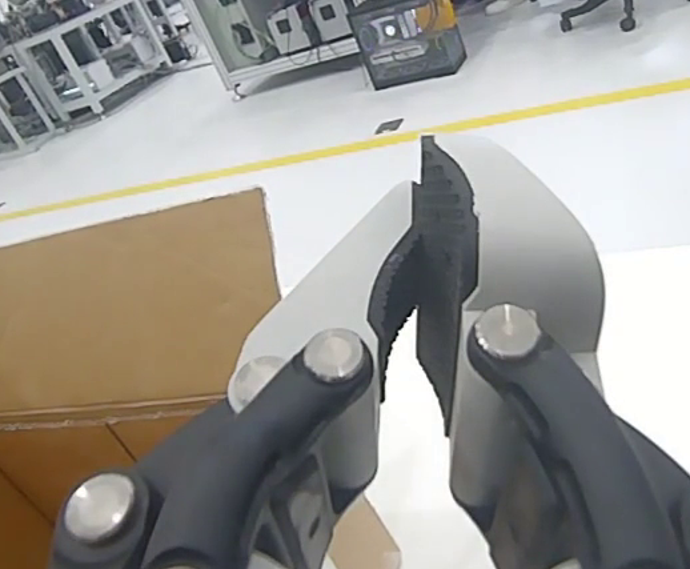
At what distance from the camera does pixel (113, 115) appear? It's about 497.1 cm away.
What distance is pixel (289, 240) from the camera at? It's 229.5 cm away.
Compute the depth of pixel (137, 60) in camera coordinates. About 535.4 cm.
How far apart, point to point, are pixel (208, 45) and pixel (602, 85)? Just about 251.8 cm.
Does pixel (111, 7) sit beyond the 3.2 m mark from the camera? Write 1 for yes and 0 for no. 1
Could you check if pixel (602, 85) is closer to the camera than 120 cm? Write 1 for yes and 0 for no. 0
